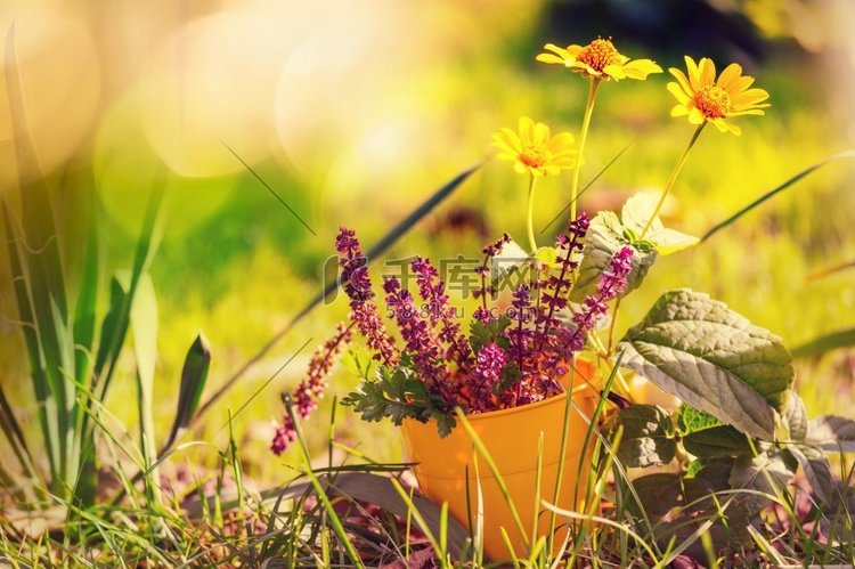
From where the picture was taken, the green grass blade at (x=42, y=278) is about 0.971 m away.
Taking depth into account, the large veined leaf at (x=711, y=360) and the flower stem at (x=583, y=145) are 0.146 m apart.
As the crow flies, pixel (x=568, y=428) to the green grass blade at (x=42, y=278) is 0.377 m.
Measured point to point, the yellow plastic bucket at (x=511, y=463) and the purple blossom cluster at (x=494, y=338) are 0.075 m apart.
In camera coordinates, the purple blossom cluster at (x=494, y=338) has a depth of 0.847 m.
Between pixel (x=758, y=456) and the purple flower spike at (x=363, y=298), the distance is 0.251 m.
The distance from pixel (x=524, y=417) to pixel (x=79, y=413) is 0.335 m.
